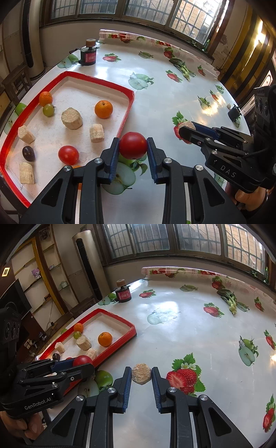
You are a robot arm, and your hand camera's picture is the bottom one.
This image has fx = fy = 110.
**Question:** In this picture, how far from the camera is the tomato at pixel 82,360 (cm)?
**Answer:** I'd say 14.4 cm.

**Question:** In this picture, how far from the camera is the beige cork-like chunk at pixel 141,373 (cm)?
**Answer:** Roughly 11.2 cm from the viewpoint.

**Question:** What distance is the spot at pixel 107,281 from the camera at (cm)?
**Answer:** The camera is 173.5 cm from the spot at pixel 107,281.

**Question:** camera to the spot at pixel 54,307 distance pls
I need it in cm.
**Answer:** Approximately 143.7 cm.

